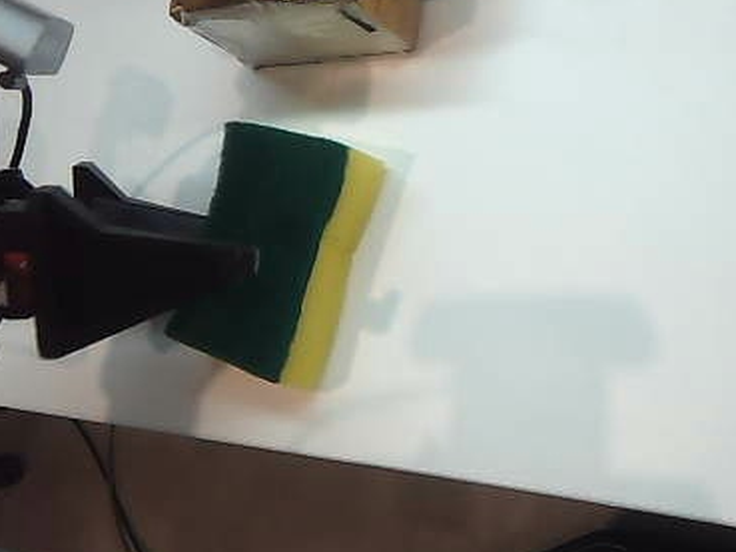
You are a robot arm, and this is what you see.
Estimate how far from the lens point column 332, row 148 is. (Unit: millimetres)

384 millimetres.

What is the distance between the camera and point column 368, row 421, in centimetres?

37.7 centimetres.

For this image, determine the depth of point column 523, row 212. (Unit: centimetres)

34.8 centimetres.

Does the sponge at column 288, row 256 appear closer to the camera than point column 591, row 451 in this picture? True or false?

False.

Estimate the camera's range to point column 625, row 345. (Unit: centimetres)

31.3 centimetres.

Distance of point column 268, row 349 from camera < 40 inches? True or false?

True.

